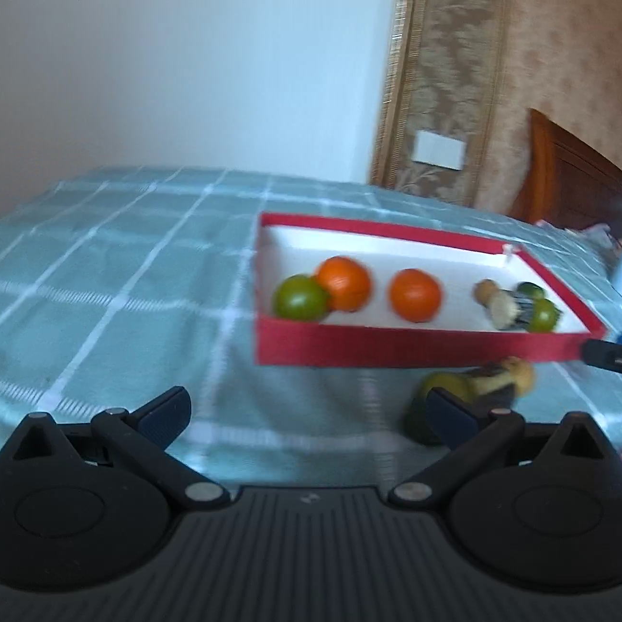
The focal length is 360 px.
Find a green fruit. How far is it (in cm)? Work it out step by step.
Pixel: (301, 299)
Edge pixels: (273, 296), (329, 299)
Size in the image = √((329 - 273)² + (299 - 296)²) = 56 px
Physical size ≈ 3.7 cm
Distance from the camera = focal length · physical size / size in the image = 360 · 3.7 / 56 = 23.8 cm
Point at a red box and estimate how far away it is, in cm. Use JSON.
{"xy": [370, 338], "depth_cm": 20.1}
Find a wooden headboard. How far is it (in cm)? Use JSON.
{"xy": [572, 188], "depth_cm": 106.7}
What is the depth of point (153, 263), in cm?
29.4
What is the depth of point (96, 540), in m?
0.041
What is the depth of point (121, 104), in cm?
66.8
